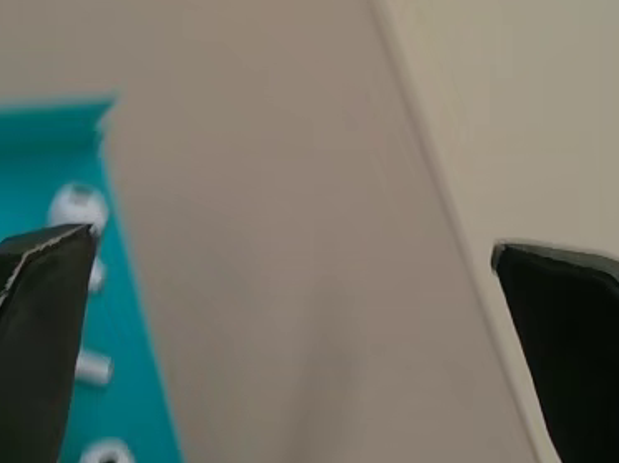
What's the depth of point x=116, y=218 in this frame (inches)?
I'd say 8.1 in.

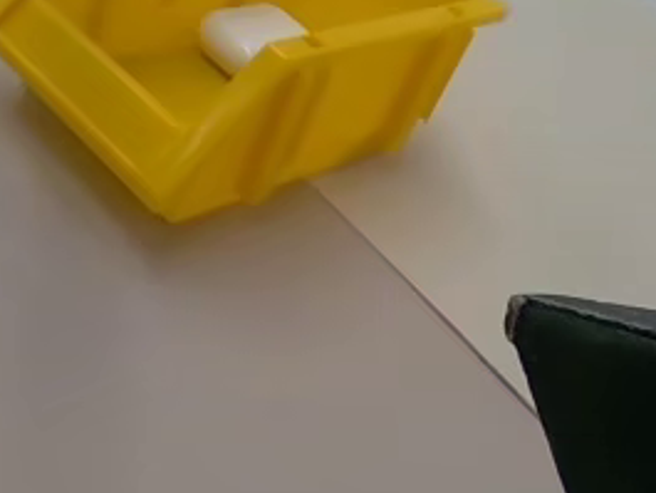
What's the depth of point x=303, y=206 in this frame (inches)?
I'd say 14.9 in.

